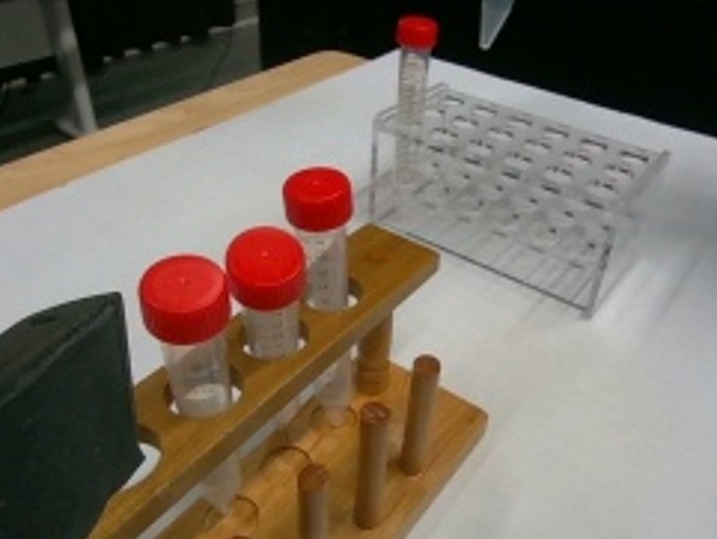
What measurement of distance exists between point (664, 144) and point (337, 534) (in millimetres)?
459

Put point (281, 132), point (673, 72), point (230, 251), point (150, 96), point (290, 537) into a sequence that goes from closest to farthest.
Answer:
1. point (230, 251)
2. point (290, 537)
3. point (281, 132)
4. point (673, 72)
5. point (150, 96)

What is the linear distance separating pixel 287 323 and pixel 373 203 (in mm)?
238

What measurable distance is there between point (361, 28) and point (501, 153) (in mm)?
1101

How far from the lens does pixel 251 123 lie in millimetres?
548

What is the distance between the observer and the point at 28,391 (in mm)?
67

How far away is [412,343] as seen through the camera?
334mm

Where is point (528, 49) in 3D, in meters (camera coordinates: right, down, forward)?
(0.282, -0.365, 1.073)

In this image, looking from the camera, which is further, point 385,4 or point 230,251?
point 385,4

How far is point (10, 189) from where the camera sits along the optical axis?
19.19 inches

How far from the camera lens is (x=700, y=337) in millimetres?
342

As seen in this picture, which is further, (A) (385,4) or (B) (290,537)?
(A) (385,4)

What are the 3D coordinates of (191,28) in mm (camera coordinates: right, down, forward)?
(-626, -909, 2501)

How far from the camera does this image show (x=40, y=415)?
0.07 metres

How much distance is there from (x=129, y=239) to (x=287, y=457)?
0.21m

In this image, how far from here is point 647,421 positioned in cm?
29.4

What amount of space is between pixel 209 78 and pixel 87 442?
2347 millimetres

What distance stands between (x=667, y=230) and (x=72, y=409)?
433 mm

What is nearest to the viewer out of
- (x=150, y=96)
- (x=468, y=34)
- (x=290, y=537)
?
(x=290, y=537)

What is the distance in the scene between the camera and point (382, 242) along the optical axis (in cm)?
25.5

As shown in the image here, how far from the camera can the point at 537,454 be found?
0.28 meters

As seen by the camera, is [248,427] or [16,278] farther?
[16,278]

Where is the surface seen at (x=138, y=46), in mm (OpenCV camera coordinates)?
(-779, -792, 2357)
